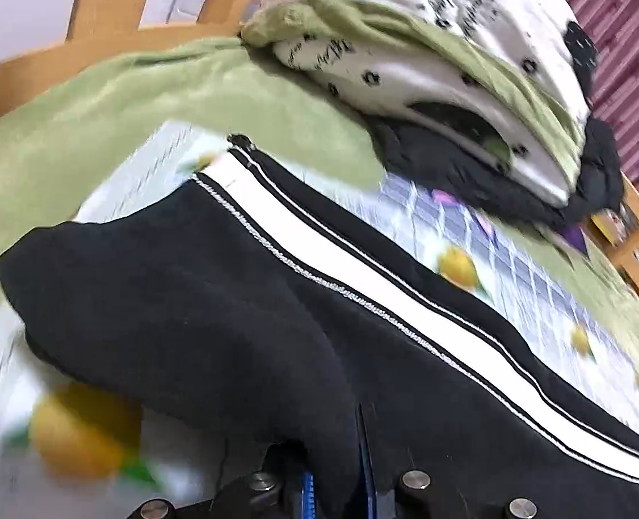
1. Which object, the surface at (x=404, y=105) or the surface at (x=630, y=285), has more distance to the camera?
A: the surface at (x=404, y=105)
B: the surface at (x=630, y=285)
B
2. Depth reading at the surface at (x=171, y=493)?
A: 6 centimetres
B: 8 centimetres
C: 12 centimetres
C
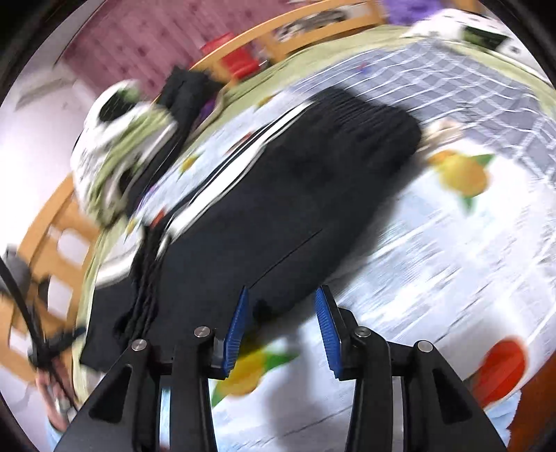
3. Which object, the surface at (x=141, y=218) or the surface at (x=289, y=58), has more distance to the camera?
A: the surface at (x=289, y=58)
B: the surface at (x=141, y=218)
A
4. Depth reading at the surface at (x=384, y=330)?
A: 11 centimetres
B: 6 centimetres
C: 3 centimetres
A
